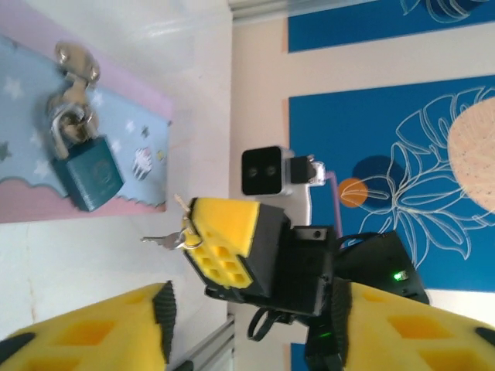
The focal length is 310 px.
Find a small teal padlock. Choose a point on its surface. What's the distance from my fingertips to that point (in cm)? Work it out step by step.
Where the fingertips would meet: pixel (253, 298), depth ~ 9.4 cm
Small teal padlock: pixel (85, 164), depth ~ 12.1 cm
Ahead = object depth - fingertip depth = 12.1 - 9.4 = 2.7 cm
Right of the fingertips ~ -6.7 cm
Down from the fingertips ~ -4.3 cm
Total distance = sqrt(ahead**2 + right**2 + down**2) = sqrt(2.7**2 + (-6.7)**2 + (-4.3)**2) = 8.4 cm
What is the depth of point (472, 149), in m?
0.585
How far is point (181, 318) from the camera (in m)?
0.455
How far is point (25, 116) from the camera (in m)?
0.105
